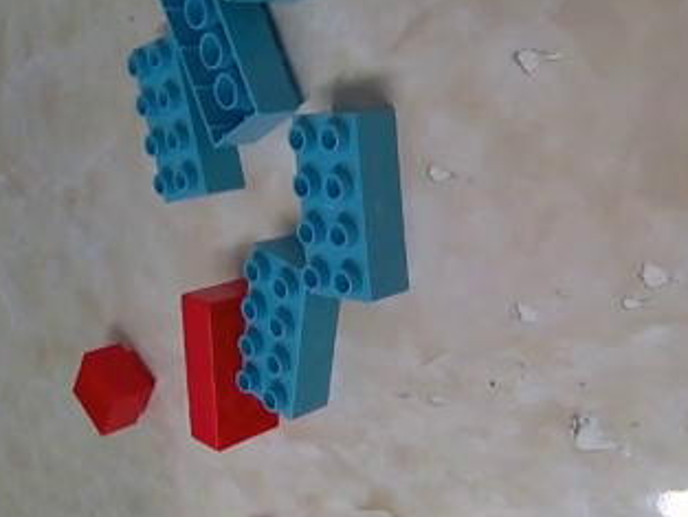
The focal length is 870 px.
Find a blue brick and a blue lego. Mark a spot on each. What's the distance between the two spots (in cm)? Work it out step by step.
Blue brick: pixel (236, 62), depth ≈ 30.3 cm
Blue lego: pixel (348, 150), depth ≈ 28.3 cm
Gap in the image plane ≈ 5.4 cm
Depth gap = 30.3 − 28.3 = 2.0 cm
Total distance = √(gap in the image plane² + depth gap²) = √(5.4² + 2.0²) = 5.8 cm
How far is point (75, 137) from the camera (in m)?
0.432
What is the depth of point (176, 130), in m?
0.336
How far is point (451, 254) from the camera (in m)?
0.290
